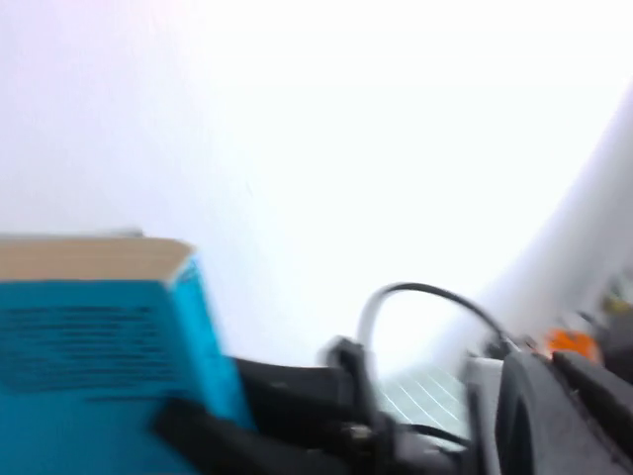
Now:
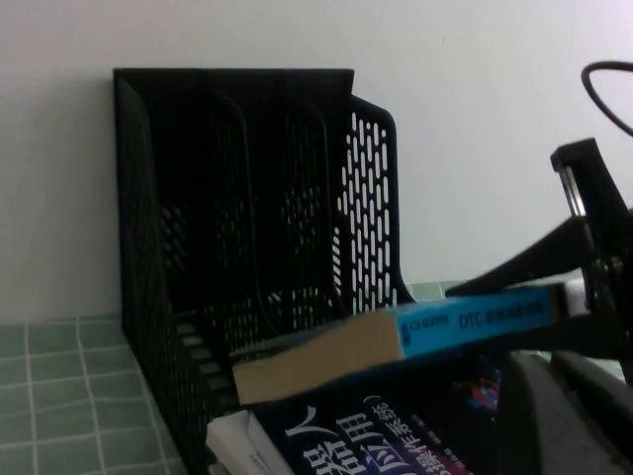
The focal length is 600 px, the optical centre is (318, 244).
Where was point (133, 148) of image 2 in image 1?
out of view
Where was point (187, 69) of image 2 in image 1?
out of view
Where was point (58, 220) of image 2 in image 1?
out of view
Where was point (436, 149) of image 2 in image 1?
[236, 309]
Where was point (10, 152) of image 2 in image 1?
out of view
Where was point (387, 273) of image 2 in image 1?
out of view
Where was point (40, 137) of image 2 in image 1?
out of view
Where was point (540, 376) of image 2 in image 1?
on the gripper
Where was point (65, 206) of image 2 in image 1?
out of view
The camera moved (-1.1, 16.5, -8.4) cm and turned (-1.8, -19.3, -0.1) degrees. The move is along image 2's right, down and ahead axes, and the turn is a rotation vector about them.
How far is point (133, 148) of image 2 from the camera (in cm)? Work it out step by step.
In image 1: out of view, so can't triangulate
Estimated depth: about 50.4 cm
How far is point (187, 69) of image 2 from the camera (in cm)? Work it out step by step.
In image 1: out of view, so can't triangulate
Estimated depth: about 55.2 cm
